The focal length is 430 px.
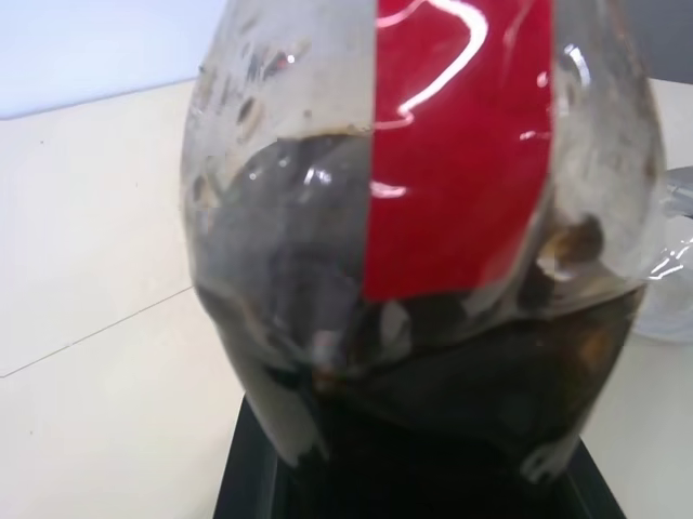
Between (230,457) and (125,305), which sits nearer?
(230,457)

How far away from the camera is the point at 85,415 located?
7.07 inches

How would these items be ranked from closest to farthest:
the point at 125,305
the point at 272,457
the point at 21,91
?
the point at 272,457
the point at 125,305
the point at 21,91

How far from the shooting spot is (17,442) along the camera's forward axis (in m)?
0.170

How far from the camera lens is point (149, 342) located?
211 millimetres

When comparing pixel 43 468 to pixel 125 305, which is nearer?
pixel 43 468

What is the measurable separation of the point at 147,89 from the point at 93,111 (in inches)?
3.24

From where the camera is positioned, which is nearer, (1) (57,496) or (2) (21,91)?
(1) (57,496)

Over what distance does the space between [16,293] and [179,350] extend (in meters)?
0.115

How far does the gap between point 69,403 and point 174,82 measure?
488mm

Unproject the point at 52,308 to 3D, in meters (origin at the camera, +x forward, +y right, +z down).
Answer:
(0.231, -0.161, 0.026)

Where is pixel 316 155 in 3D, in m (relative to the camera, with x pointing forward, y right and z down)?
(0.144, -0.010, -0.036)

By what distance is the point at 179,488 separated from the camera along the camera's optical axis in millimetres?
156

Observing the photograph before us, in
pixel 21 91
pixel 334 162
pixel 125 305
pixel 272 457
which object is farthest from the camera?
pixel 21 91

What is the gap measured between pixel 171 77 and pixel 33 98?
0.158 metres

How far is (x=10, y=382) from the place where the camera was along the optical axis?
193mm

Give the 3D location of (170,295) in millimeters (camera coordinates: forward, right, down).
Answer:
(238, -98, 20)

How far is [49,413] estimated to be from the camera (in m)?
0.180

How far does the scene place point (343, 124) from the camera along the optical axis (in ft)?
0.506

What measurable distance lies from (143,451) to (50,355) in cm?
8.1

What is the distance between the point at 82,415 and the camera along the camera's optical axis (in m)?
0.180

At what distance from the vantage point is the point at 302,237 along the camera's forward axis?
13.6cm

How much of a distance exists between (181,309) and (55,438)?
0.261 feet
